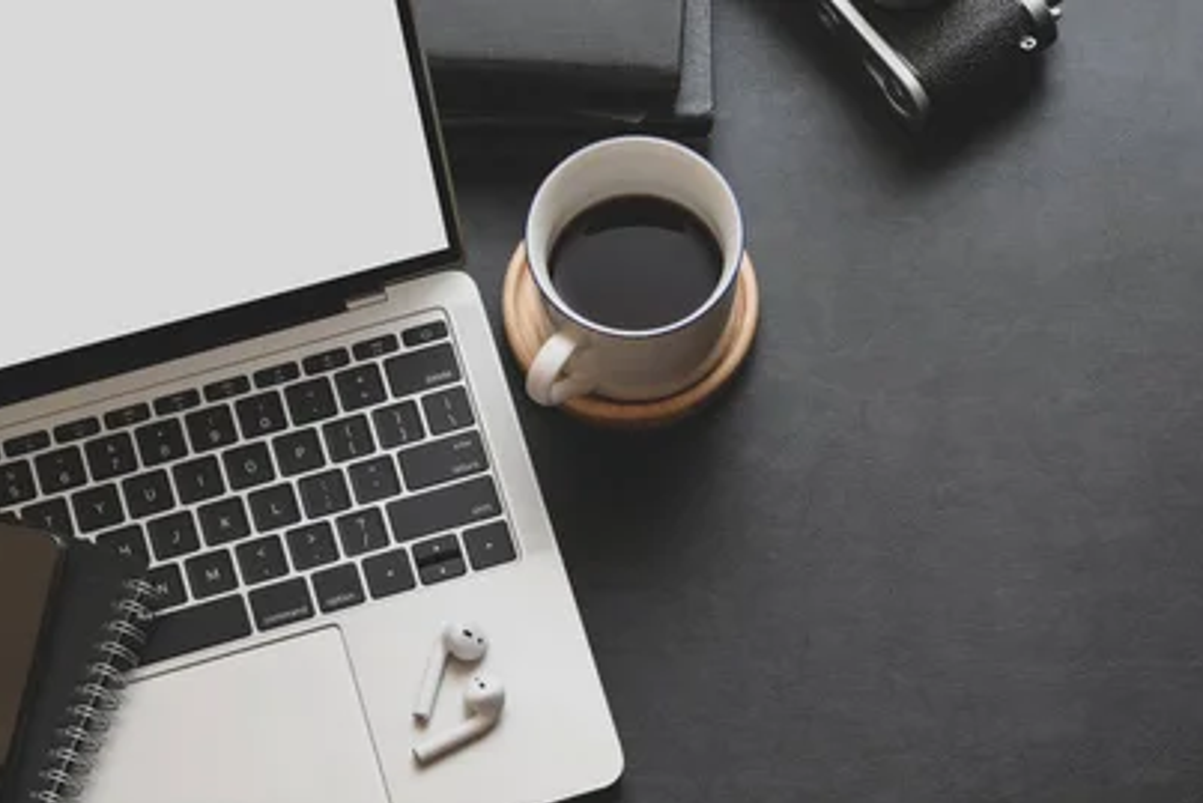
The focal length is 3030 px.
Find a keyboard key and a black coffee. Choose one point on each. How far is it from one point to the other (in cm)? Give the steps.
Keyboard key: pixel (195, 631), depth ≈ 113.6 cm
Black coffee: pixel (637, 264), depth ≈ 115.8 cm
Offset in the image plane ≈ 21.5 cm
Depth offset = 115.8 - 113.6 = 2.2 cm
Distance = sqrt(offset in the image plane^2 + depth offset^2) = sqrt(21.5^2 + 2.2^2) = 21.6 cm
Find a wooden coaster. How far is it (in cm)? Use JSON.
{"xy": [631, 413], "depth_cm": 117.4}
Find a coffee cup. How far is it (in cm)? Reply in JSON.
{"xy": [631, 270], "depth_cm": 115.8}
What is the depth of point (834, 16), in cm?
123.1
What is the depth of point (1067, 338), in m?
1.212
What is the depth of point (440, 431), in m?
1.159
